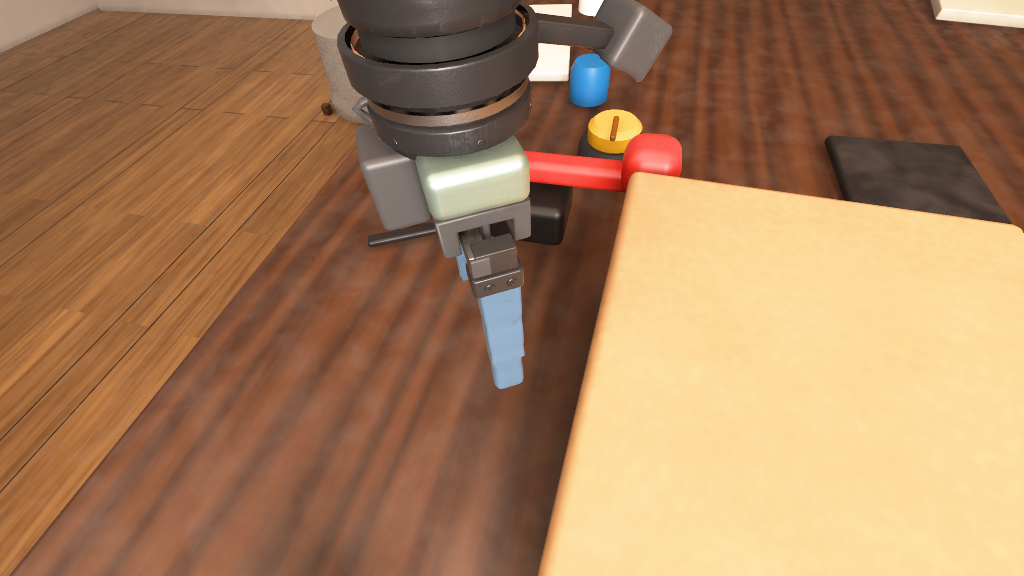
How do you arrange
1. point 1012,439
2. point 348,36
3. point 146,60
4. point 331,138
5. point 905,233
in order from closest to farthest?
point 348,36, point 1012,439, point 905,233, point 331,138, point 146,60

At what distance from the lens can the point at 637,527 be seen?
0.20 metres

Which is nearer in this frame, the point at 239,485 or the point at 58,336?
the point at 239,485

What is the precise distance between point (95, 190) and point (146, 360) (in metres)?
1.17

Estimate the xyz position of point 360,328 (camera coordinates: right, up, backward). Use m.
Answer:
(-0.178, -0.047, -0.496)

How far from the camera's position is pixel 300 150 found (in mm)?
2078

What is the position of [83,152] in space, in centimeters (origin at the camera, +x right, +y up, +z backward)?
(-219.6, 69.4, -216.9)

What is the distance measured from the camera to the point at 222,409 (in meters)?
0.44

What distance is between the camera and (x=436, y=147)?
14.9cm

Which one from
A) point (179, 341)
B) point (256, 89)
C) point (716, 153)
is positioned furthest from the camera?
point (256, 89)

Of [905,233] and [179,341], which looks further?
[179,341]

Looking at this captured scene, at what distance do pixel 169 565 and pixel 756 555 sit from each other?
0.45m

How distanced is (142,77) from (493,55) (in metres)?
3.69

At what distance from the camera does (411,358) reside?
0.47 metres

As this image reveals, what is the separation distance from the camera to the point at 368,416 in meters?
0.43

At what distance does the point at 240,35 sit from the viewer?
3.03m

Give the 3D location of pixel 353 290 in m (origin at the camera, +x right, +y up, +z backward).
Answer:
(-0.199, -0.003, -0.532)

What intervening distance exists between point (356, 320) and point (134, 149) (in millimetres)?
2519

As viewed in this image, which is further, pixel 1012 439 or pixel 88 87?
pixel 88 87

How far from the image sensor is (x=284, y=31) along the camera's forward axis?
9.956 feet

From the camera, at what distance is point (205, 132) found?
2229mm

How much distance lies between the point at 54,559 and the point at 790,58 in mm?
1273

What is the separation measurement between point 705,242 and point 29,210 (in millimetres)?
2808
